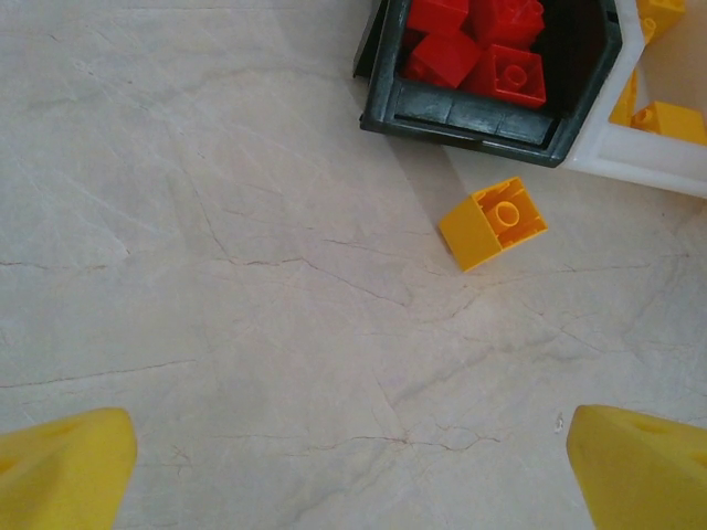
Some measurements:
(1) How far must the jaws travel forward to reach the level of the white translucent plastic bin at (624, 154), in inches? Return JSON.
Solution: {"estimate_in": 7.2}
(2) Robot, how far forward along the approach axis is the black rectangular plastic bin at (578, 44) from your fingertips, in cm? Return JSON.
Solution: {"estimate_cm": 19.0}
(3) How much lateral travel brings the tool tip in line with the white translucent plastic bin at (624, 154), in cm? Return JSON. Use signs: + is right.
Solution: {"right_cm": 16.0}
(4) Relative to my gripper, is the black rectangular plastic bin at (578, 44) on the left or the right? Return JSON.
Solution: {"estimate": "right"}
